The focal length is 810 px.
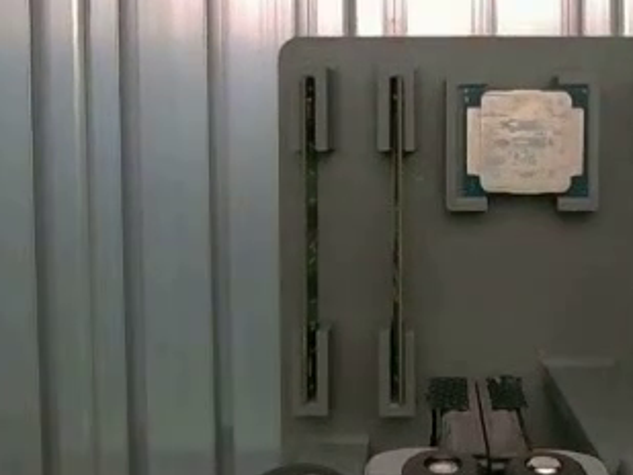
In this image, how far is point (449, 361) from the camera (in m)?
0.36

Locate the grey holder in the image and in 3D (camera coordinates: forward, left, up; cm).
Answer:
(519, 314), at (35.0, -8.9, -3.4)

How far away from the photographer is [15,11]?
0.37 m

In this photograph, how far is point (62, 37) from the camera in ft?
1.21

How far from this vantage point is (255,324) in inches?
14.61

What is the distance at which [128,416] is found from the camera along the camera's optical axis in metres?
0.39

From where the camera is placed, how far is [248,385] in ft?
1.23

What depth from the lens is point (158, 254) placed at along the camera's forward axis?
0.37 metres

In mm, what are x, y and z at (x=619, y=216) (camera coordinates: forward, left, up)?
(339, -132, 9)

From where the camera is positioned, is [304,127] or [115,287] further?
[115,287]

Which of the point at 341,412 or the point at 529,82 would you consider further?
the point at 341,412

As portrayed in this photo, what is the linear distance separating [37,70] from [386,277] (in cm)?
18.2

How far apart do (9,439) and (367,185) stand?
0.657 ft

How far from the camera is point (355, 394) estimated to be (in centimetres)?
36.1

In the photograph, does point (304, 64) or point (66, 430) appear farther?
point (66, 430)

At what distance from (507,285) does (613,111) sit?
89mm

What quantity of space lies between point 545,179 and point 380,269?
0.08m

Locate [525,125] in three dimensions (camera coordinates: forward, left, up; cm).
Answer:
(32.6, -8.7, 4.6)
